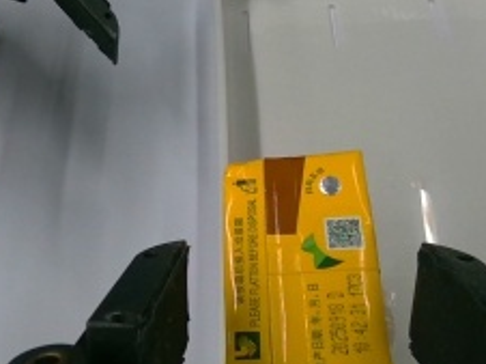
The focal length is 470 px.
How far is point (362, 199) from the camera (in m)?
0.13
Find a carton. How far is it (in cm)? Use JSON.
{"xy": [304, 272], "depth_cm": 12.1}
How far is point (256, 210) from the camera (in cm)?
13.0
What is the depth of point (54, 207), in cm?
26.1
